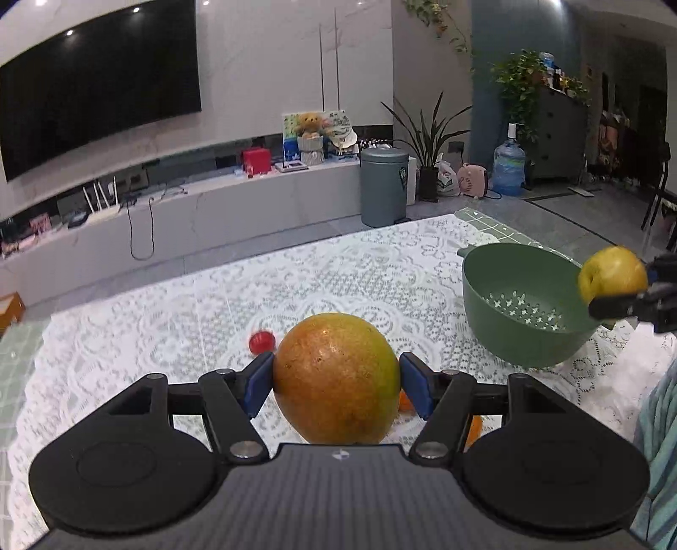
From the lens, the spot at x=538, y=120 is about 6.8 feet away.
From the lens, the spot at x=314, y=68 is about 4.9 feet away.
From the lens, the spot at x=248, y=247 is about 5.1 feet away.
